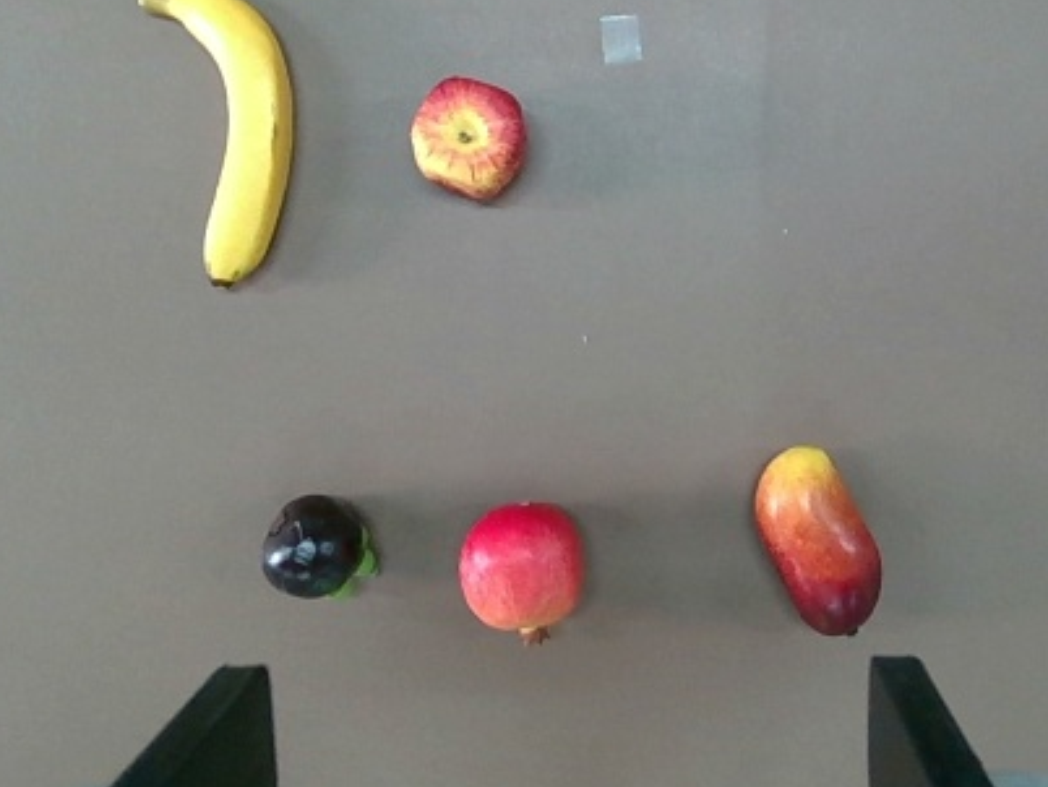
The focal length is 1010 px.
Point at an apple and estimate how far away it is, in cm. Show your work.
Location: (470, 142)
Opposite edges: (417, 110), (522, 162)
Apparent span = sqrt((522 - 417)**2 + (162 - 110)**2) = 117 px
Real span ~ 6.7 cm
Distance = focal length * real span / apparent span = 1010 * 6.7 / 117 = 57.8 cm
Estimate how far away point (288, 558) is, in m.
0.608
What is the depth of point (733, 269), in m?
0.653
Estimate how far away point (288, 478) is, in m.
0.659
